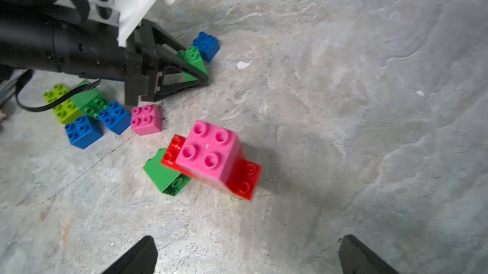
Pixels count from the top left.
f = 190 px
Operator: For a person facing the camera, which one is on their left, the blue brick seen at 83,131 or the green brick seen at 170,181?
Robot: the green brick
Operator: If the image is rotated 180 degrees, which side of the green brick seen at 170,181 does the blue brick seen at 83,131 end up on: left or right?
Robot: right
